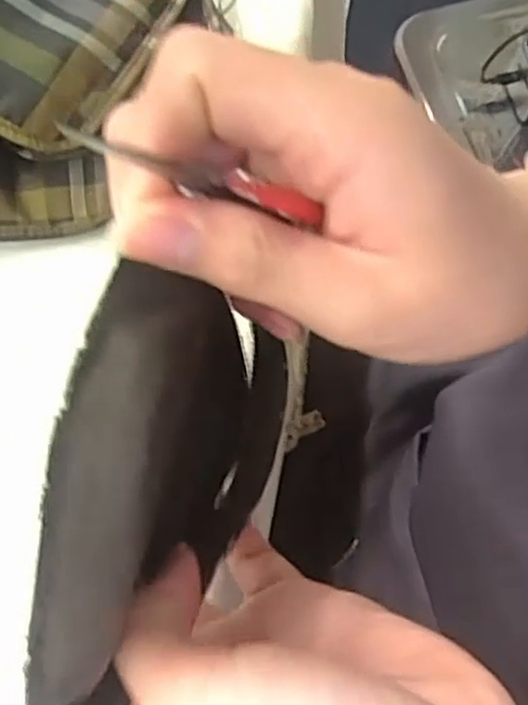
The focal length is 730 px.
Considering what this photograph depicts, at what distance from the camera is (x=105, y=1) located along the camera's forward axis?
0.316m

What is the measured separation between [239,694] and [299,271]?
9.2cm

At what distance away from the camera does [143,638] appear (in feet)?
0.589

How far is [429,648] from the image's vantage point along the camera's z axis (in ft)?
0.641

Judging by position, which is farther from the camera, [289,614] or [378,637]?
[289,614]

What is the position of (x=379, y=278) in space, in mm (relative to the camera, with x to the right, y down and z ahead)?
(27, -18, 172)

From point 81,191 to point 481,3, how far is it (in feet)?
1.654

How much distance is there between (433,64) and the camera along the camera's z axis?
2.236ft

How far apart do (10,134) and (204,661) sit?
0.223 metres

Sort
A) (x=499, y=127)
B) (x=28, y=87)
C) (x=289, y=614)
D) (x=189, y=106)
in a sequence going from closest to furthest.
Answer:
1. (x=189, y=106)
2. (x=289, y=614)
3. (x=28, y=87)
4. (x=499, y=127)

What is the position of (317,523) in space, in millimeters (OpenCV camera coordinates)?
(30, 95, 417)

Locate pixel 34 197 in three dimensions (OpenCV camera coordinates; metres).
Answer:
(-0.104, -0.070, 0.322)

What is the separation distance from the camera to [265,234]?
16.5cm

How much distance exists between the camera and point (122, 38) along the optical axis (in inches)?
12.44

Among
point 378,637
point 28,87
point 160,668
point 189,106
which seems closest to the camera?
point 189,106

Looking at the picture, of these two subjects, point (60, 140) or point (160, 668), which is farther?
point (60, 140)

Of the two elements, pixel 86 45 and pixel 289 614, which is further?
pixel 86 45

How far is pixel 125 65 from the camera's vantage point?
31.5 cm

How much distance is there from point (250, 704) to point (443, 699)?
0.050 meters

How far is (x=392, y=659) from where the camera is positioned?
0.641 feet

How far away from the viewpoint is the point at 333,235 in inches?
7.02
